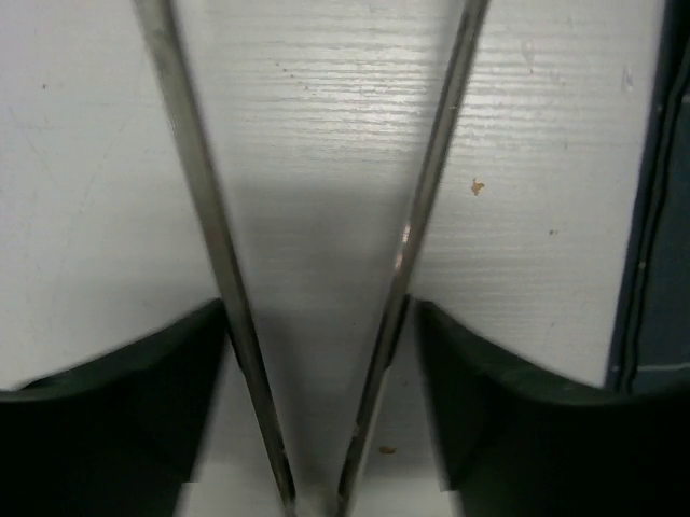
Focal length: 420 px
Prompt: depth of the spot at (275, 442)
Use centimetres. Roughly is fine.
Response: Around 16 cm

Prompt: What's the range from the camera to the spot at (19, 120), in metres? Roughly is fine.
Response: Around 0.14 m

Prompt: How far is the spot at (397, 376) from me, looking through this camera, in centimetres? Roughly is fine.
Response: Around 16 cm

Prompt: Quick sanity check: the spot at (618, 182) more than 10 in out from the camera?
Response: No

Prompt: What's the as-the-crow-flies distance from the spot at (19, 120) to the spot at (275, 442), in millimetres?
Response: Around 144 mm

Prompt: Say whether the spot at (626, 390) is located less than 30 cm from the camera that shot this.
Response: Yes

